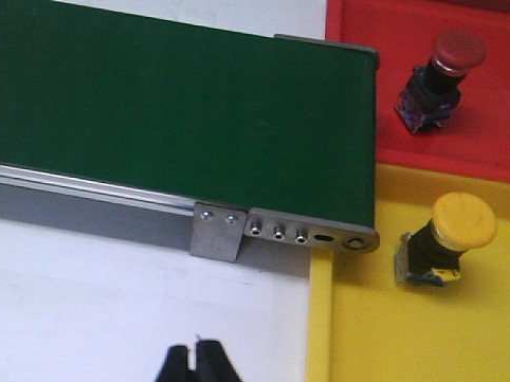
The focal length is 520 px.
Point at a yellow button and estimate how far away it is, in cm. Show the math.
Location: (465, 221)
Opposite edges: (433, 221), (495, 221)
Size in the image = 495 − 433 = 62 px
Actual size ≈ 3.6 cm
Depth = focal length × actual size / size in the image = 520 × 3.6 / 62 = 30.2 cm
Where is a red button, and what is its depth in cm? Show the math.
Location: (460, 48)
Opposite edges: (434, 49), (485, 49)
Size in the image = 485 − 434 = 51 px
Actual size ≈ 3.6 cm
Depth = focal length × actual size / size in the image = 520 × 3.6 / 51 = 36.7 cm
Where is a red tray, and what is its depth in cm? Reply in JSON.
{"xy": [484, 142], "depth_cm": 43.8}
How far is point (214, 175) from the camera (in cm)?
32.7
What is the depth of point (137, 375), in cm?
33.4
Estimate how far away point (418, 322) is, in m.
0.360
